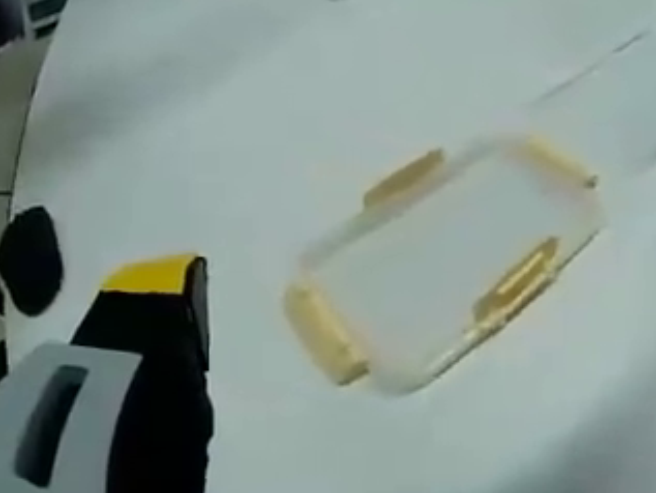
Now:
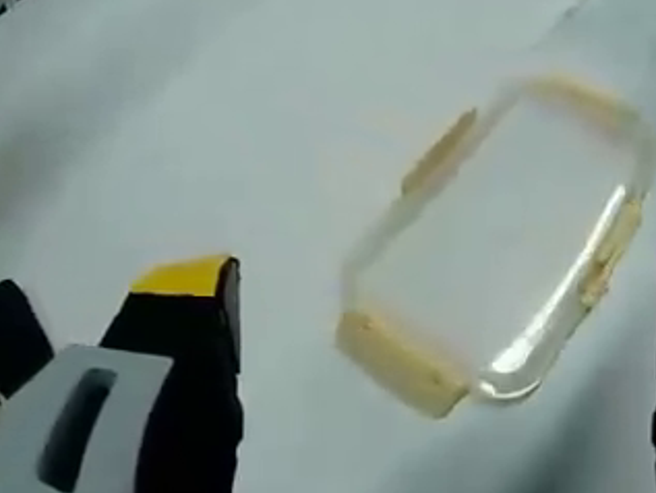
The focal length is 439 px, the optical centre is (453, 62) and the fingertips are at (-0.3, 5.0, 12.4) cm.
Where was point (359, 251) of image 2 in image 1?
[316, 248]
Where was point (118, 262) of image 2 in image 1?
[131, 223]
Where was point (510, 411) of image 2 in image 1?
[397, 397]
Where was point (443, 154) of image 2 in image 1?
[408, 182]
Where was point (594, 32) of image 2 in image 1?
[580, 105]
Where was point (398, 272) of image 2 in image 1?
[345, 270]
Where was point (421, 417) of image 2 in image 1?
[328, 380]
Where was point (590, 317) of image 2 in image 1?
[491, 341]
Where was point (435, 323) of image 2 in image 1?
[361, 314]
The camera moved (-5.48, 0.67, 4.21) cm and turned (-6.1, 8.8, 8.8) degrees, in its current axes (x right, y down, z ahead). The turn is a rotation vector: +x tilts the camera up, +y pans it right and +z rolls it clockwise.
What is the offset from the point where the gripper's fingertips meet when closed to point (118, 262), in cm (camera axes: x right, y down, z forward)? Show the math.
Same point in image 1: (131, 223)
Lens distortion: too large to triangulate
Depth ≈ 18.8 cm
Right of the camera ≈ -20.3 cm
Down from the camera ≈ 12.1 cm
Offset = (right, down, depth) - fingertips = (-20.3, 12.1, 18.8) - (-0.3, 5.0, 12.4) = (-20.0, 7.1, 6.4) cm
Is that point where the fingertips would close? no
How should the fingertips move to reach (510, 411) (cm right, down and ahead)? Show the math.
Same point in image 1: (397, 397)
Lens distortion: too large to triangulate
Depth ≈ 13.8 cm
Right of the camera ≈ 2.4 cm
Down from the camera ≈ 14.4 cm
Offset = (right, down, depth) - fingertips = (2.4, 14.4, 13.8) - (-0.3, 5.0, 12.4) = (2.7, 9.4, 1.4) cm
Is that point where the fingertips would close? no
